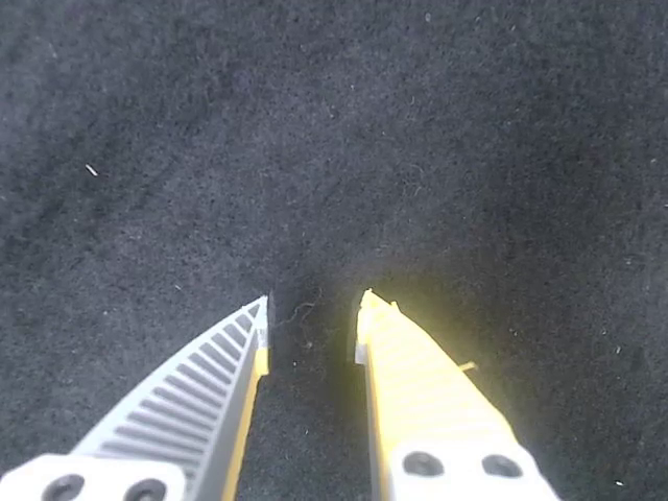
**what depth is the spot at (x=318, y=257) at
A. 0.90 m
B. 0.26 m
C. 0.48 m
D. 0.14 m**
D. 0.14 m

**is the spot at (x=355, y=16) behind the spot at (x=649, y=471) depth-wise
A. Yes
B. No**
B. No

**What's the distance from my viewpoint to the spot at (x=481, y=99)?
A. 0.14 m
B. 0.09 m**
A. 0.14 m

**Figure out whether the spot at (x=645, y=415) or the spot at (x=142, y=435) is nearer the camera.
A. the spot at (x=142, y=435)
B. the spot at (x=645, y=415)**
A. the spot at (x=142, y=435)

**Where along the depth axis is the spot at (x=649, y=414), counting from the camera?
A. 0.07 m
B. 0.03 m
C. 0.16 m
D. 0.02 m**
C. 0.16 m

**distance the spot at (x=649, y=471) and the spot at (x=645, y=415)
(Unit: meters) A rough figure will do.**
0.02 m.

